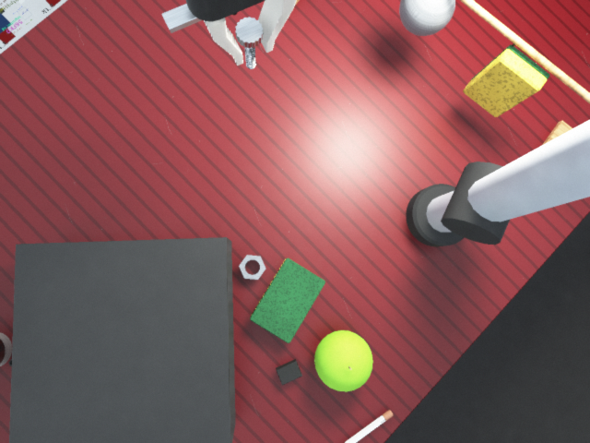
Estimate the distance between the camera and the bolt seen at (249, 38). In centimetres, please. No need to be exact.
Its depth is about 35 cm.
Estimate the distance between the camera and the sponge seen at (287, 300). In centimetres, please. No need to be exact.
Its depth is about 55 cm.
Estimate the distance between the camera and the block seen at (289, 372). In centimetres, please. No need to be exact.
Its depth is about 55 cm.
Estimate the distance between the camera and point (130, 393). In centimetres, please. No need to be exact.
Its depth is about 47 cm.
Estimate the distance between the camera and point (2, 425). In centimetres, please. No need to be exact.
Its depth is about 53 cm.
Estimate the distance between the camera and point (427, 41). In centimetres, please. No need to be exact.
Its depth is about 63 cm.
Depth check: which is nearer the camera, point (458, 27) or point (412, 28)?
The closer one is point (412, 28).
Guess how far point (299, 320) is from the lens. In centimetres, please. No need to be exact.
It's 55 cm away.
